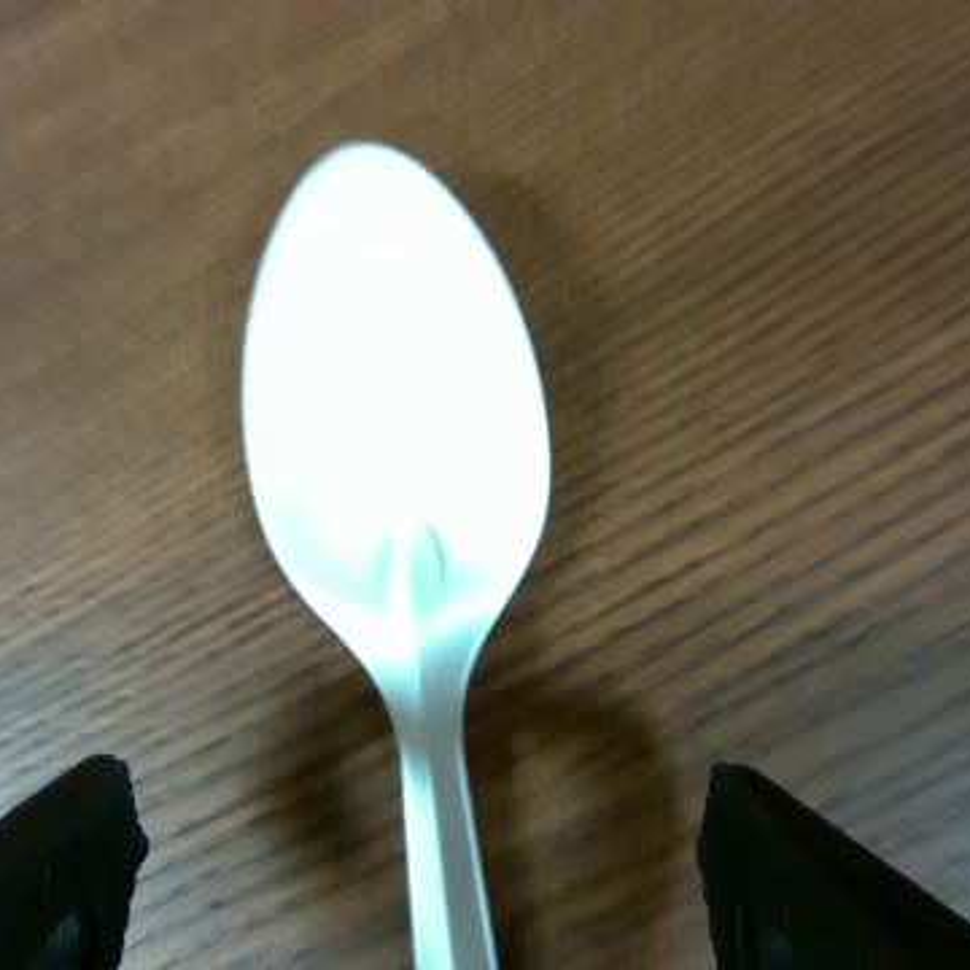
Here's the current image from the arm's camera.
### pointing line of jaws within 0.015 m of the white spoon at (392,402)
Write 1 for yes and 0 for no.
0

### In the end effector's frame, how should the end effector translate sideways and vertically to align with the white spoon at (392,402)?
The in-plane displacement from the gripper axis to the white spoon at (392,402) amounts to 0.003 m to the left and 0.034 m up.

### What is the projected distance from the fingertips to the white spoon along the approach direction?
The axial distance from the jaws to the white spoon is 0.034 m.

